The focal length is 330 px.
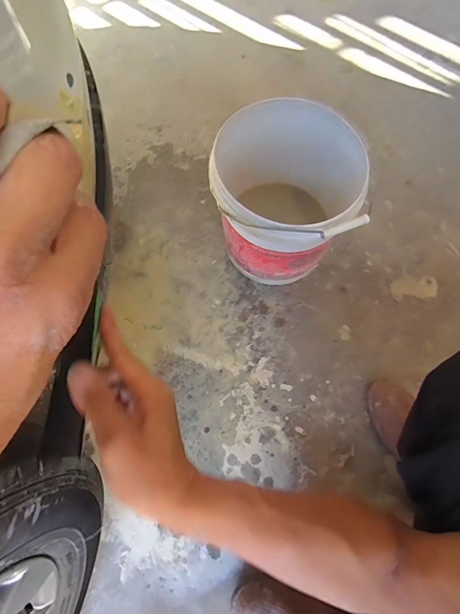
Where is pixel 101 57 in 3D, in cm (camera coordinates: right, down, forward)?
(-41.1, -79.5, 106.3)

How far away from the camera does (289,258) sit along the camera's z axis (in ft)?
2.010

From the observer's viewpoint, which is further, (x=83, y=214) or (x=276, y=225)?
(x=276, y=225)

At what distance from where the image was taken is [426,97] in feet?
3.146

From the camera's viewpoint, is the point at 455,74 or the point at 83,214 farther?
the point at 455,74

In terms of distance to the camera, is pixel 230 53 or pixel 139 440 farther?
pixel 230 53

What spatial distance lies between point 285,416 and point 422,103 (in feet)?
3.142

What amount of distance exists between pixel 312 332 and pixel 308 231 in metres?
0.284

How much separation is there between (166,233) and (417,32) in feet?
3.220

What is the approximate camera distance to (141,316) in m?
0.735

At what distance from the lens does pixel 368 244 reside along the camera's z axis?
2.547 feet

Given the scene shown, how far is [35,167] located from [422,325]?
77.1 centimetres

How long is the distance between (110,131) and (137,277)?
49.3cm

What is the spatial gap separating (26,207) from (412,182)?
3.170 feet

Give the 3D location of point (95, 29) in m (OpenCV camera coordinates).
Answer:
(-0.421, -0.869, 1.042)

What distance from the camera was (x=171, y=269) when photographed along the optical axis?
77.7 cm

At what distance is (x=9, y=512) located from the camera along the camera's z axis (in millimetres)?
259

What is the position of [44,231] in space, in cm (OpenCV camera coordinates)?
(-6.3, -2.6, 11.4)

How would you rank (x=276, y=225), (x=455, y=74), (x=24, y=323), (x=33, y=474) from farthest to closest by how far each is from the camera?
(x=455, y=74), (x=276, y=225), (x=33, y=474), (x=24, y=323)

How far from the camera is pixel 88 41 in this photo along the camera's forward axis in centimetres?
104.9

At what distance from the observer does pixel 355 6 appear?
3.617 ft

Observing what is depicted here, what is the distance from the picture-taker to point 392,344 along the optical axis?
70.1cm

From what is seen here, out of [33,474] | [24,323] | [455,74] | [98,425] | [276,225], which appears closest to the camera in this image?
[24,323]
